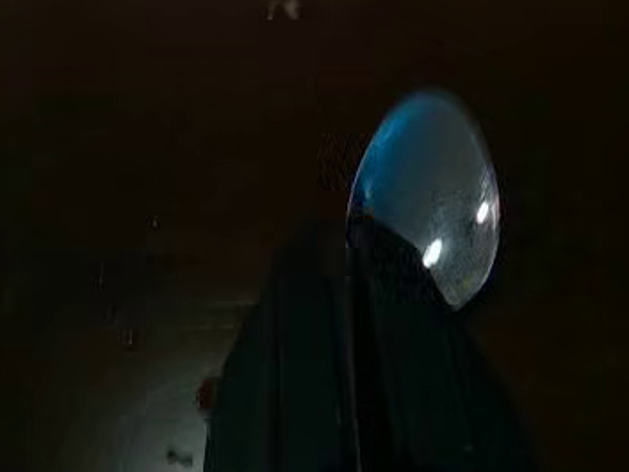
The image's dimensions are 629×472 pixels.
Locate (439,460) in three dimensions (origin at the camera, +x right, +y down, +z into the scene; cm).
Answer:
(1.1, 2.1, 7.0)

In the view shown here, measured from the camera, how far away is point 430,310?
0.087m

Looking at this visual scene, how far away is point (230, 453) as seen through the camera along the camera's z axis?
73 mm

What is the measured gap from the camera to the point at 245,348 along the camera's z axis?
85 mm

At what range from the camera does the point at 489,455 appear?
0.241 feet

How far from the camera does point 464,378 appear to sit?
8.0cm

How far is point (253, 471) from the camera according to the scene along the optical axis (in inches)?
2.76

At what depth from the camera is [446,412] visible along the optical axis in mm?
75

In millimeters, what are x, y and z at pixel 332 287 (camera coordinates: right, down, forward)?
(2, 6, 89)

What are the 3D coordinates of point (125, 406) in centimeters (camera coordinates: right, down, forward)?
(-4.3, 3.9, 16.6)

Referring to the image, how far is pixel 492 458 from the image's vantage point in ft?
0.240

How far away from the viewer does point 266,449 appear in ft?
0.233
